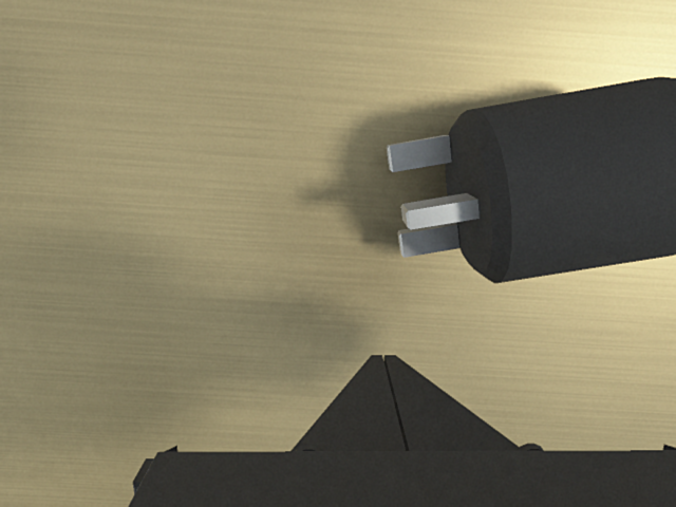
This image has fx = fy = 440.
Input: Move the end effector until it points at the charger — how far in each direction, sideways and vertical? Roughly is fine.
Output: right by 1 inch, up by 2 inches
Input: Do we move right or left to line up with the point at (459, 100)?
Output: right
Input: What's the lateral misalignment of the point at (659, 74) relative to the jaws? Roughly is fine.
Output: right by 3 inches
